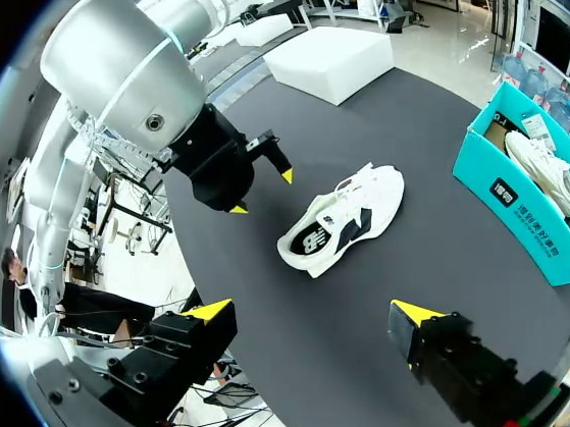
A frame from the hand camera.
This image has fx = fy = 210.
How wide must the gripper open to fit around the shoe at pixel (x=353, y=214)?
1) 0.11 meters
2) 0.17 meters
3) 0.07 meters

1

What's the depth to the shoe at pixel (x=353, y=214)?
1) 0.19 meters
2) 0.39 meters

2

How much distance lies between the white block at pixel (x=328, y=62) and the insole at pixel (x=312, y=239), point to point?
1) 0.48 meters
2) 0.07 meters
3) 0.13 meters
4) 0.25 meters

1

